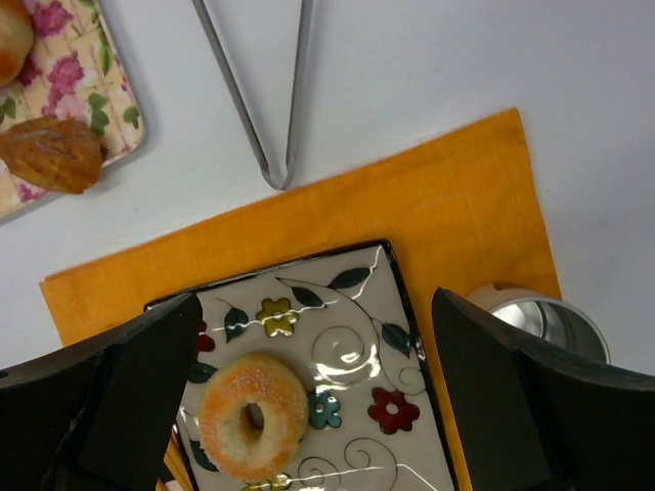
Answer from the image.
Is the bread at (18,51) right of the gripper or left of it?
Left.
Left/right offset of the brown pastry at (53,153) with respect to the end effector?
Left 0.204m.
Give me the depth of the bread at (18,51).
~0.326m.
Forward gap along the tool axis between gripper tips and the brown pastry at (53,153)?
~0.171m.
